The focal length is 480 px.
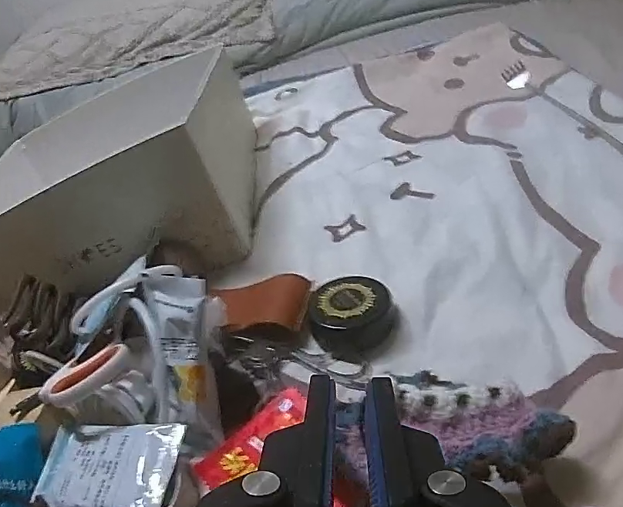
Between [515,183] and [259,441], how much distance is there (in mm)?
250

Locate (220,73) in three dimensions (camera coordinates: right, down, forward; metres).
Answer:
(-0.089, -0.171, 0.428)

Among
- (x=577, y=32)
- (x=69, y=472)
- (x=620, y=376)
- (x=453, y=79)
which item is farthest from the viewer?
(x=577, y=32)

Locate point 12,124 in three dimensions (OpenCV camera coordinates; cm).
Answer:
(-63.3, -27.3, 83.6)

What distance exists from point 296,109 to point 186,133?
27.6 centimetres

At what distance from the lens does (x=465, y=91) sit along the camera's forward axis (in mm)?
476

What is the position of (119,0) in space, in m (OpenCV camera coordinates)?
(-0.450, -0.578, 0.920)

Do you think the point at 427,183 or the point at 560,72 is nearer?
the point at 427,183

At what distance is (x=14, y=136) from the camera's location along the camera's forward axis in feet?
2.770

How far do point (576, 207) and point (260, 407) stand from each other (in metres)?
0.238

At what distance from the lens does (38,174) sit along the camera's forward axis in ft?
1.837

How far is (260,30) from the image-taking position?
2.715ft

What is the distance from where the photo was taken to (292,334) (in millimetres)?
265

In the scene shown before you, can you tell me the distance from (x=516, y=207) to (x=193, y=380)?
0.769 feet

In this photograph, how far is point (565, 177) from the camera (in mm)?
312

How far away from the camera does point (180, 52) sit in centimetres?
84.0

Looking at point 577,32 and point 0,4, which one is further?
point 0,4

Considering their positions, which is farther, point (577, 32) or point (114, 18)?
point (114, 18)

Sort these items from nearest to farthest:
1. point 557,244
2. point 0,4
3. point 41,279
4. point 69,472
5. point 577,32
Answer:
point 69,472 < point 557,244 < point 41,279 < point 577,32 < point 0,4

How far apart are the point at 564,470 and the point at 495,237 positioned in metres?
0.163

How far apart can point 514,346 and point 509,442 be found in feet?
0.308

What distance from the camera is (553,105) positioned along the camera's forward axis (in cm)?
39.4

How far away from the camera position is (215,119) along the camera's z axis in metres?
0.369
